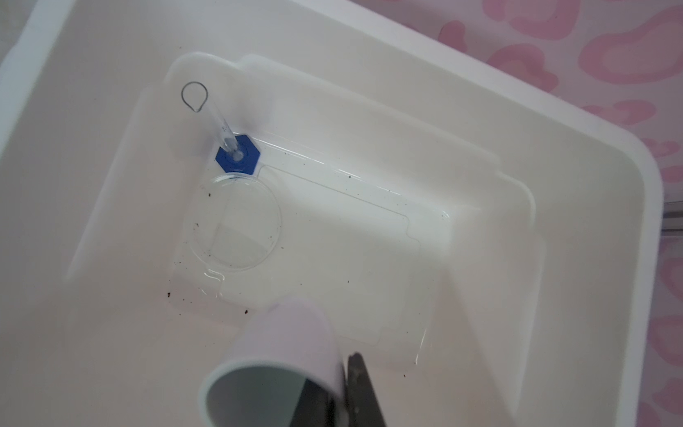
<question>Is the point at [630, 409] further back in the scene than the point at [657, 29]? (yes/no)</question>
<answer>No.</answer>
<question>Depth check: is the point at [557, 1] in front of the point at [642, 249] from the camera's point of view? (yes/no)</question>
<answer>No.</answer>
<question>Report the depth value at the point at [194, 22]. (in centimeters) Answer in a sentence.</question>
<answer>The z-distance from the camera to the point at [194, 22] is 15.9cm.</answer>
